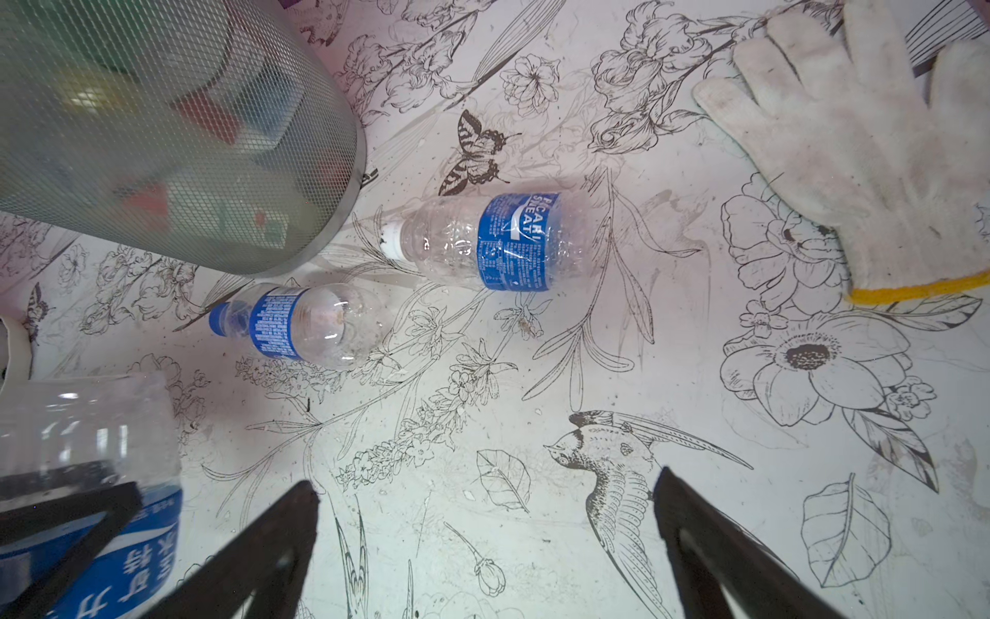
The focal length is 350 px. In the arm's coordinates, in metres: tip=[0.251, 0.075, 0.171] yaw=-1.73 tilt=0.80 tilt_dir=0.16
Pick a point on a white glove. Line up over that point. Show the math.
White glove: at (878, 164)
Where the gripper would land: (557, 449)
Offset right in the picture ≈ 0.215 m
Offset up in the picture ≈ 0.170 m
Picture right, in the arm's axes = (cos(yaw), sin(yaw)) = (cos(-1.73), sin(-1.73)) = (-0.159, -0.987)
Picture up, in the arm's axes = (-sin(yaw), cos(yaw)) = (0.987, -0.159)
Move = offset right × picture right + offset up × picture up = 0.215 × (-0.159, -0.987) + 0.170 × (0.987, -0.159) = (0.134, -0.239) m
Goal = tip + move = (0.251, 0.075) + (0.134, -0.239) = (0.385, -0.164) m
Distance to move = √(0.134² + (-0.239)²) = 0.274 m
Lined up before the move (within 0.02 m)? 0.274 ≥ 0.02, so no
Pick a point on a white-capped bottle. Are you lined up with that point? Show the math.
White-capped bottle: at (510, 241)
Where the gripper would land: (557, 449)
Offset right in the picture ≈ -0.017 m
Offset up in the picture ≈ 0.121 m
Picture right, in the arm's axes = (cos(yaw), sin(yaw)) = (cos(-1.73), sin(-1.73)) = (-0.159, -0.987)
Picture up, in the arm's axes = (-sin(yaw), cos(yaw)) = (0.987, -0.159)
Move = offset right × picture right + offset up × picture up = -0.017 × (-0.159, -0.987) + 0.121 × (0.987, -0.159) = (0.122, -0.002) m
Goal = tip + move = (0.251, 0.075) + (0.122, -0.002) = (0.373, 0.073) m
Distance to move = √(0.122² + (-0.002)²) = 0.122 m
Lined up (within 0.02 m)? 0.122 ≥ 0.02, so no
